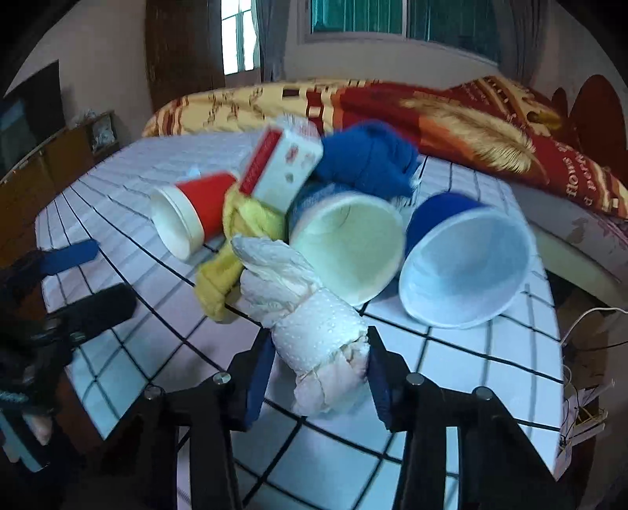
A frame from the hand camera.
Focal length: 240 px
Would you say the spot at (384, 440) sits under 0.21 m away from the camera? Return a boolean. True
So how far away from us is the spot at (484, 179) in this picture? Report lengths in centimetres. 31.7
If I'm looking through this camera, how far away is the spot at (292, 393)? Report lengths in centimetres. 11.5
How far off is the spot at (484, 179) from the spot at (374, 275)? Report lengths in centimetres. 34.5
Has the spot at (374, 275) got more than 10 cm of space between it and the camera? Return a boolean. True
